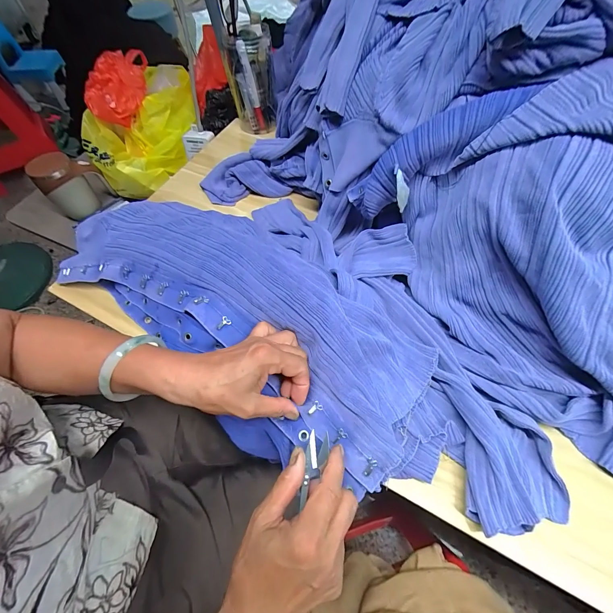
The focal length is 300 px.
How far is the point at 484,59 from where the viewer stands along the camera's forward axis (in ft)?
0.97

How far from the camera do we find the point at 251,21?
19.35 inches

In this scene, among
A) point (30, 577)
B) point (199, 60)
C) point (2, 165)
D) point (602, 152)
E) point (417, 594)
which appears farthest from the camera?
point (2, 165)

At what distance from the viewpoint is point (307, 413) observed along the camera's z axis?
11.85 inches

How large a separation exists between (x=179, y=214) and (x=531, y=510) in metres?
0.54

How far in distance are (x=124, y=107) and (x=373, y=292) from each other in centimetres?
72.3

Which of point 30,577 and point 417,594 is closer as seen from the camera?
point 30,577

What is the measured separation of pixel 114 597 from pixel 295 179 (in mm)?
558

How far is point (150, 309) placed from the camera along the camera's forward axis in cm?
39.4

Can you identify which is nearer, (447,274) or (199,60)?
(447,274)

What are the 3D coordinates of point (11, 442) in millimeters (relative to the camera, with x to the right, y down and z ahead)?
(-247, 114, 250)

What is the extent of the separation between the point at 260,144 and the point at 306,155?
0.10 meters

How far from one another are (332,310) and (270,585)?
22.3 cm

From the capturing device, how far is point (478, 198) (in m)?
0.30

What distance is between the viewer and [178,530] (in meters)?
0.37

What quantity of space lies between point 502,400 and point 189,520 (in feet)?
1.33

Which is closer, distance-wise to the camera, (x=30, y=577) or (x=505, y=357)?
(x=30, y=577)

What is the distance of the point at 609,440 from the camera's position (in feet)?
1.01

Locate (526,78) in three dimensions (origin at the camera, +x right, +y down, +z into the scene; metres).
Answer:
(0.199, -0.207, 0.271)

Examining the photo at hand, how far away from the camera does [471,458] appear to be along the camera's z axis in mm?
306

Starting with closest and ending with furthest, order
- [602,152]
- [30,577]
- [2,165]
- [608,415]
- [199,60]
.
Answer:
[30,577] → [602,152] → [608,415] → [199,60] → [2,165]

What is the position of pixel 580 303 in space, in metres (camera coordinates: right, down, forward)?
(0.253, -0.002, 0.275)

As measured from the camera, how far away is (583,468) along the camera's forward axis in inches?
12.24
